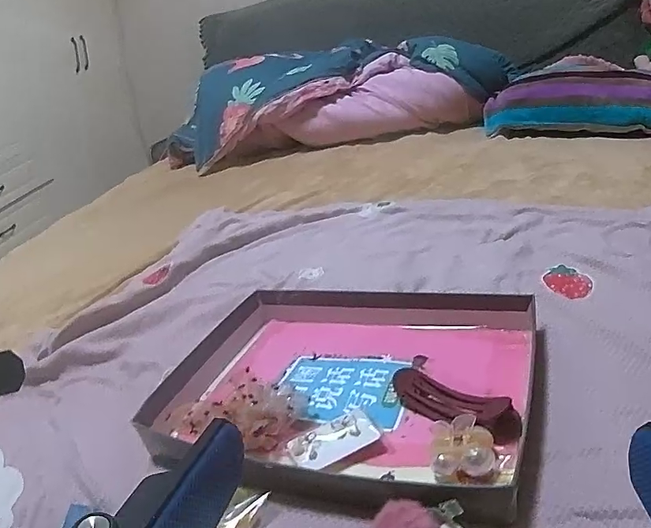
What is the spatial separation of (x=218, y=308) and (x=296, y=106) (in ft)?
3.07

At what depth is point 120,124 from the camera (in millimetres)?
2755

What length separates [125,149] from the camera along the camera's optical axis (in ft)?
9.21

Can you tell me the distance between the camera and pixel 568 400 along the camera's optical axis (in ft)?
1.06

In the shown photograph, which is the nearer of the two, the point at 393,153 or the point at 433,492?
the point at 433,492

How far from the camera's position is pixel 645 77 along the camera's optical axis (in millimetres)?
1013

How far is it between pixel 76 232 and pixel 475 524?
1.29 m

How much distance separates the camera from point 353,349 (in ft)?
1.52

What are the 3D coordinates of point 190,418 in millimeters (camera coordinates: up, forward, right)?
(-122, 372, -115)

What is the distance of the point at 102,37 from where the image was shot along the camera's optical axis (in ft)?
8.26

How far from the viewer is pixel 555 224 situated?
612 mm

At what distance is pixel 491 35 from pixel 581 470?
6.492 ft

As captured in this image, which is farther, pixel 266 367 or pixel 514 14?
pixel 514 14

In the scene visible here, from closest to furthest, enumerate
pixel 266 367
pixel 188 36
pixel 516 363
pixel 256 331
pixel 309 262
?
pixel 516 363 < pixel 266 367 < pixel 256 331 < pixel 309 262 < pixel 188 36

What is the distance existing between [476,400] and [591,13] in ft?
6.43

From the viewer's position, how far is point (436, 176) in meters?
0.94

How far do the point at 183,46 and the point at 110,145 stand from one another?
71.4 centimetres

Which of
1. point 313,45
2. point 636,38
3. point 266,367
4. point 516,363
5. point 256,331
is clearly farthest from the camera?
point 313,45

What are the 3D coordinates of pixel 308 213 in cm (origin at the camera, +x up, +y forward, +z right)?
(8.2, 79.5, -2.8)

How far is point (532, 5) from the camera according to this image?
1.71 meters

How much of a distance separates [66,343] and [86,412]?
0.413 ft

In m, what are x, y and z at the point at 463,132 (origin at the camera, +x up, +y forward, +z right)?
(0.380, 1.307, 0.381)

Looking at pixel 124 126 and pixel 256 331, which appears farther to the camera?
pixel 124 126
